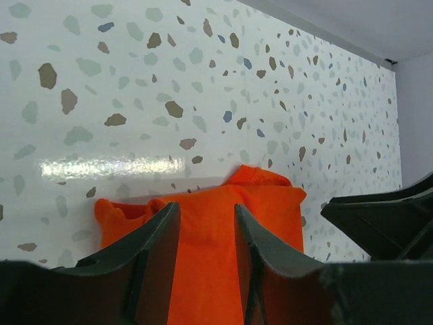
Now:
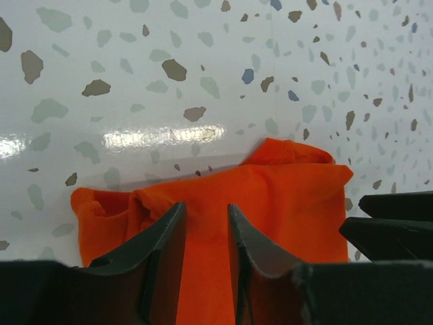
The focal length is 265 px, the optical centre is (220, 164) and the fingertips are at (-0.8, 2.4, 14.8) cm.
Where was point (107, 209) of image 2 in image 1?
[126, 215]
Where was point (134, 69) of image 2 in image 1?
[145, 107]
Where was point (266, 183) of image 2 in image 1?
[243, 200]
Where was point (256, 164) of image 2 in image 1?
[235, 185]
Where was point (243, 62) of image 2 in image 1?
[224, 106]
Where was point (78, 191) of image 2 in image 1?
[100, 201]
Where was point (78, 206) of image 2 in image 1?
[103, 213]
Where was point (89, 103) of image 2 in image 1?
[109, 131]
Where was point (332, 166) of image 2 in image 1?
[291, 188]
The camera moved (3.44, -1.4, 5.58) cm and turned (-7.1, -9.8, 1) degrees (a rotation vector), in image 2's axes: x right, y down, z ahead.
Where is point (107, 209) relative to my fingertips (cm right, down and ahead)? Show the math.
In image 1: (126, 215)
Lens distortion: small
Corrected for the turn = (126, 215) rotated by (7.1, 9.8, -1) degrees = (176, 181)
Parallax in x = 176 - 107 = 69 px
Pixels from centre = 176 - 220 = -44 px
Depth = (focal length * move right - pixels from centre * move ahead) / parallax = (265 * 3.44 - (-44) * 5.58) / 69 = (911.6 - (-245.52)) / 69 = 1157.12 / 69 = 16.8 cm
Right of the camera = (x - centre x) * depth / focal length = (107 - 220) * 16.8 / 265 = -7.2 cm
Down from the camera = (y - centre y) * depth / focal length = (209 - 164) * 16.8 / 265 = 2.9 cm
From the fingertips = (right, down, depth) - fingertips = (-7.2, 2.9, 16.8) - (-0.8, 2.4, 14.8) = (-6.4, 0.5, 2.0) cm
Is that point where the fingertips would close? no
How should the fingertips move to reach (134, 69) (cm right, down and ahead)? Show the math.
In image 1: (145, 107)
Lens distortion: small
Corrected for the turn = (145, 107) rotated by (7.1, 9.8, -1) degrees = (189, 75)
Parallax in x = 189 - 134 = 55 px
Pixels from centre = 189 - 220 = -31 px
Depth = (focal length * move right - pixels from centre * move ahead) / parallax = (265 * 3.44 - (-31) * 5.58) / 55 = (911.6 - (-172.98)) / 55 = 1084.58 / 55 = 19.7 cm
Right of the camera = (x - centre x) * depth / focal length = (134 - 220) * 19.7 / 265 = -6.4 cm
Down from the camera = (y - centre y) * depth / focal length = (69 - 164) * 19.7 / 265 = -7.1 cm
From the fingertips = (right, down, depth) - fingertips = (-6.4, -7.1, 19.7) - (-0.8, 2.4, 14.8) = (-5.6, -9.5, 4.9) cm
Is that point where the fingertips would close? no
